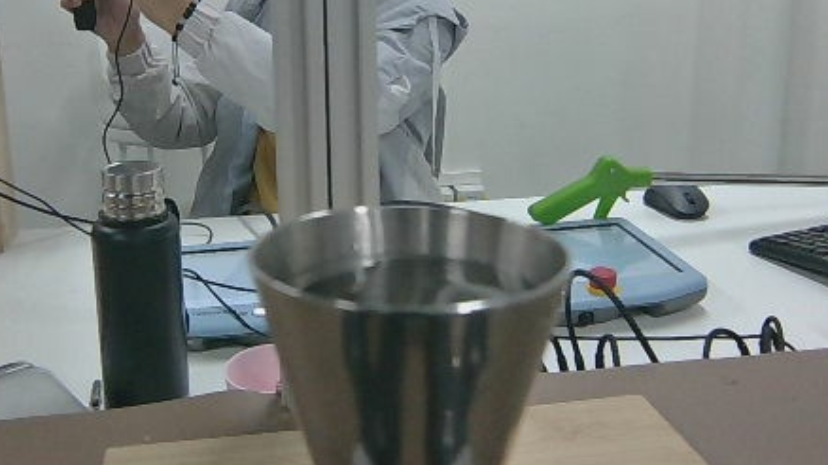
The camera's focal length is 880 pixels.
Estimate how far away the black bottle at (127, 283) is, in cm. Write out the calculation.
True size ~ 6.7 cm
Edges: (97, 286), (182, 280)
Apparent size = sqrt((182 - 97)**2 + (286 - 280)**2) = 85 px
Depth = focal length * true size / apparent size = 880 * 6.7 / 85 = 69.4 cm
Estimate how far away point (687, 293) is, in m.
0.924
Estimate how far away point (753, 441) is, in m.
0.527
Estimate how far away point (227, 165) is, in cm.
151.3
